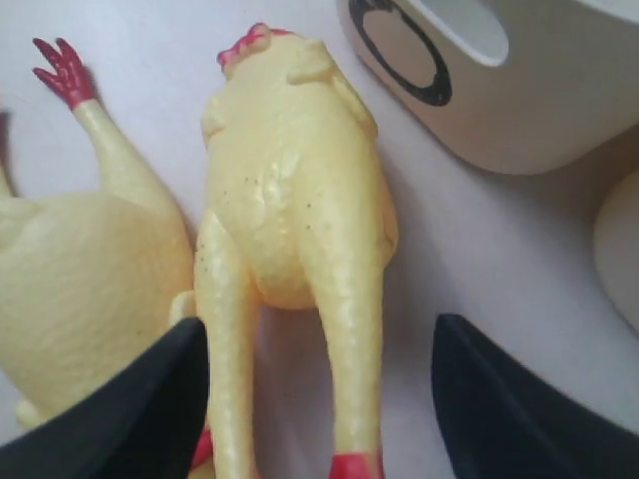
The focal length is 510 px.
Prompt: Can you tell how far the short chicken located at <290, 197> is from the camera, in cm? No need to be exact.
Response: That's 18 cm.

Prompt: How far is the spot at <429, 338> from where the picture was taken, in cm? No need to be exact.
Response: 24 cm.

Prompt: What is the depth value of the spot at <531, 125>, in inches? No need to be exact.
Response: It's about 7 in away.

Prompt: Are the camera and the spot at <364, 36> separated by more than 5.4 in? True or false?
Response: True

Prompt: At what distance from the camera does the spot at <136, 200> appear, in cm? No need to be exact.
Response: Estimated at 23 cm.

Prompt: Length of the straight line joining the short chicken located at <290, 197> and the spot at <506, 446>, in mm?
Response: About 119 mm, straight-line.

